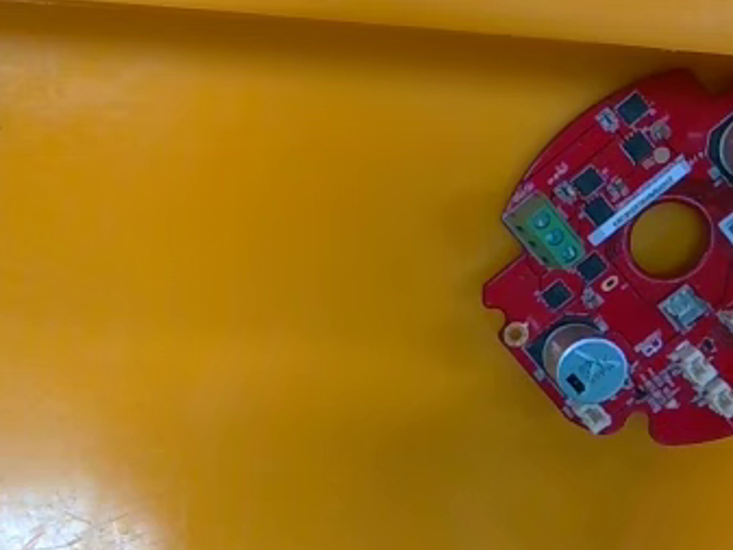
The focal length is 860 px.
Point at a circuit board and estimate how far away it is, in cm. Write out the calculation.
Location: (577, 305)
Edges: (636, 85), (636, 411)
Size in pixels = 411 - 85 = 326 px
Physical size: about 8.0 cm
Distance from the camera = focal length * physical size / size in pixels = 860 * 8.0 / 326 = 21.1 cm
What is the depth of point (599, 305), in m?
0.209
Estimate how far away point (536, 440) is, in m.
0.232
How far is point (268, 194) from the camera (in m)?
0.207
